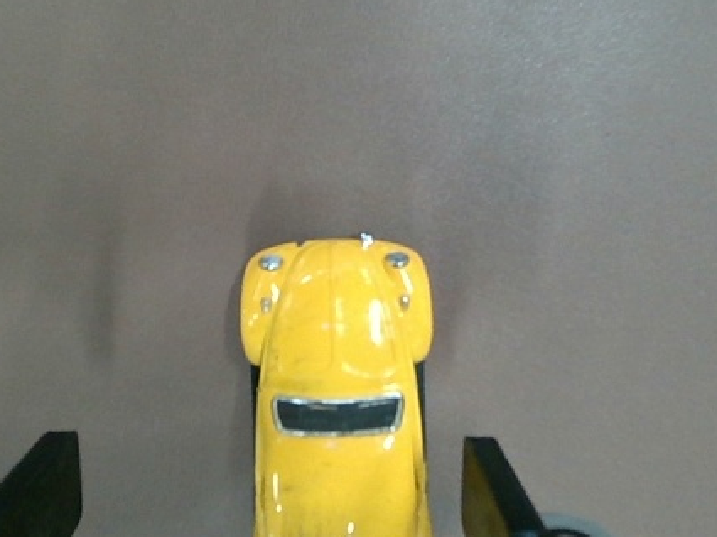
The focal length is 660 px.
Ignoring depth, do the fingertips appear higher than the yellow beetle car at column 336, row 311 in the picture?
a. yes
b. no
b. no
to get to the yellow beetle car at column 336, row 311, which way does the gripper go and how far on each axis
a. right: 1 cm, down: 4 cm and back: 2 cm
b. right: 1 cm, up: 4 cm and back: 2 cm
b. right: 1 cm, up: 4 cm and back: 2 cm
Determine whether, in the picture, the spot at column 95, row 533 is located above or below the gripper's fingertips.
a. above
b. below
b. below
